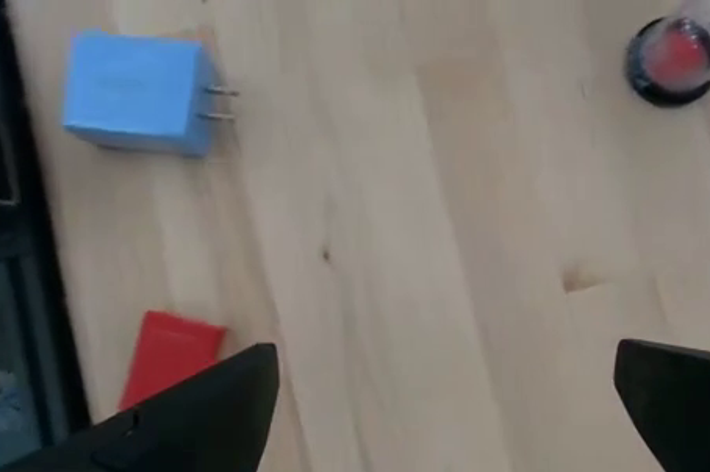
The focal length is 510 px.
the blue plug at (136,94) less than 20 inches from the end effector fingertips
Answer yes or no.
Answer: yes
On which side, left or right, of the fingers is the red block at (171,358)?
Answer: left
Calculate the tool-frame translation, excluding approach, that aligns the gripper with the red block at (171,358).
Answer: 4.6 inches left; 2.3 inches down
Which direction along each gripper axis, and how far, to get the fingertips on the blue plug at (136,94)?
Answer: 5.1 inches left; 2.1 inches up; 5.5 inches forward
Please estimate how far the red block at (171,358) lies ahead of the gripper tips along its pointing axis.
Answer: 4.1 inches
